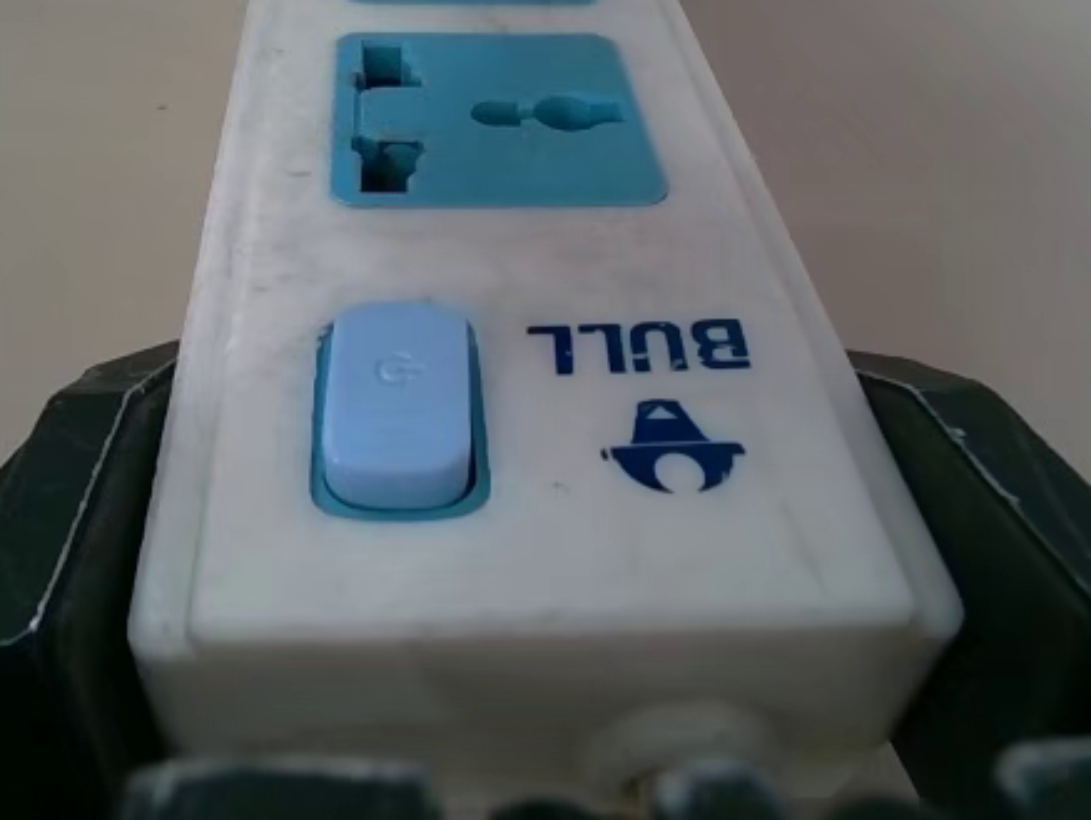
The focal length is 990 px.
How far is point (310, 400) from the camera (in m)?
0.072
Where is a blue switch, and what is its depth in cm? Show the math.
Position in the image: (394, 385)
Opposite edges: (397, 302), (397, 512)
Size in pixels = 512 - 302 = 210 px
Physical size ≈ 1.6 cm
Depth = focal length × physical size / size in pixels = 990 × 1.6 / 210 = 7.5 cm
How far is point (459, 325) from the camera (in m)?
0.073
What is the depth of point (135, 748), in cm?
6.3
